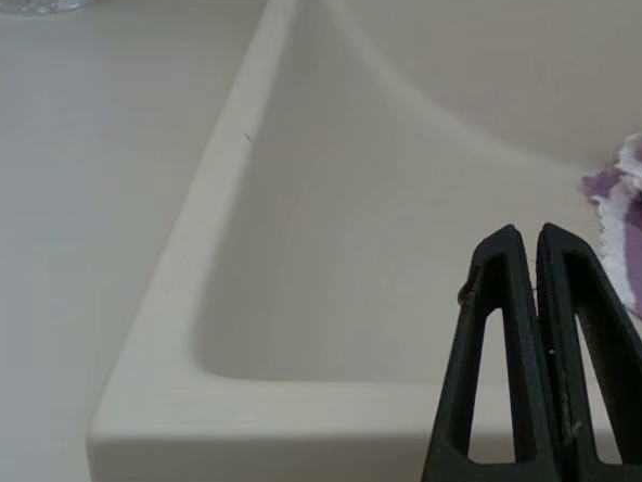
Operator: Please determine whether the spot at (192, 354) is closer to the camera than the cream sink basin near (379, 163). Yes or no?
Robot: yes
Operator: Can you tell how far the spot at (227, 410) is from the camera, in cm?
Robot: 14.4 cm
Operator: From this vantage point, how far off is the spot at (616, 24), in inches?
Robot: 15.8 in
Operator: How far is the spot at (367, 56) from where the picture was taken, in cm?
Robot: 41.8 cm
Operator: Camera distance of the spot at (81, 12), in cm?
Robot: 49.7 cm
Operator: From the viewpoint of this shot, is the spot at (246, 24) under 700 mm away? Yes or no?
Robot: yes
